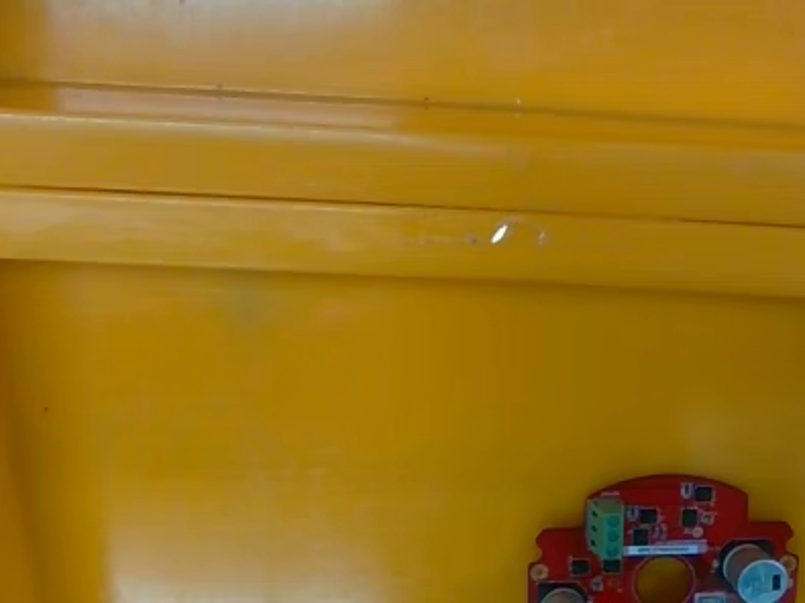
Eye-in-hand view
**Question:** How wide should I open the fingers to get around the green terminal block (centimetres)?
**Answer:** 1.2

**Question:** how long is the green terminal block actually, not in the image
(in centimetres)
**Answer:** 2.0

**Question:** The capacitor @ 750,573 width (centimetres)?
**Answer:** 2.0

